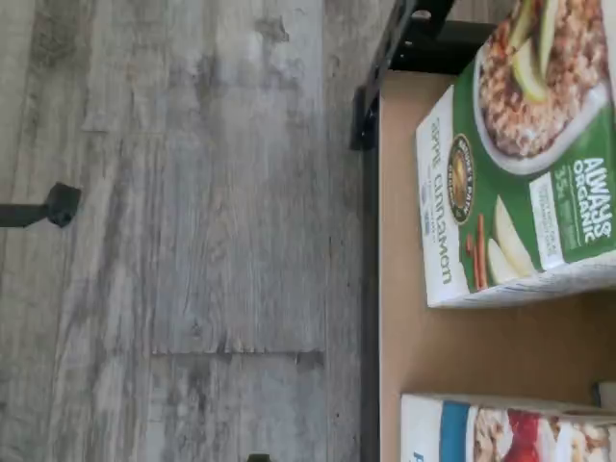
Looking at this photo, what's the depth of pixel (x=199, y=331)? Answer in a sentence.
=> The depth is 0.446m.
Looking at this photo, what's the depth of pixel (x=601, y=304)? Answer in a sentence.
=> The depth is 0.400m.
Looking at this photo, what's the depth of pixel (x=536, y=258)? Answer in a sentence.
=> The depth is 0.243m.
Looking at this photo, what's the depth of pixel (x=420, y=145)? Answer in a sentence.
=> The depth is 0.393m.
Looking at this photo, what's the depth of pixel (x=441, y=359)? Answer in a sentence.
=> The depth is 0.380m.
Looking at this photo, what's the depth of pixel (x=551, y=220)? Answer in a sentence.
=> The depth is 0.231m.
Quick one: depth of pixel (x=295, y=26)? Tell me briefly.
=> Maybe 0.515m.
